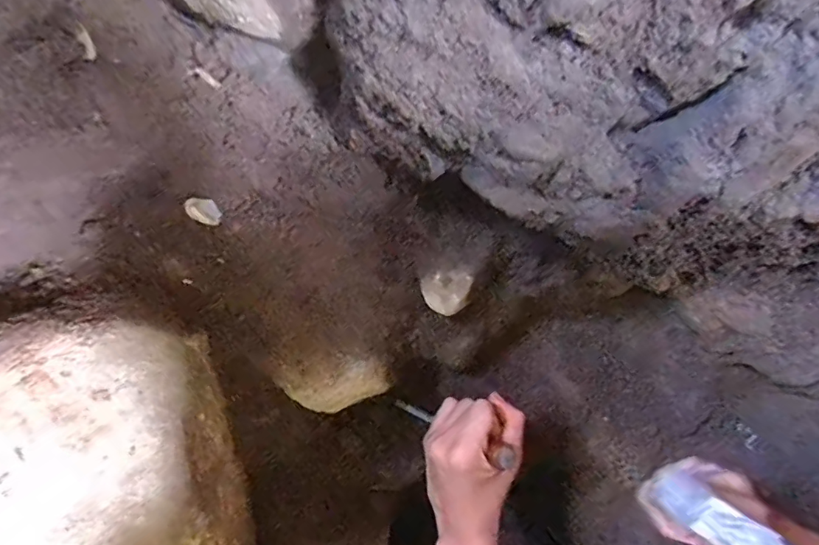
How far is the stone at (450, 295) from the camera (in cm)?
44.1
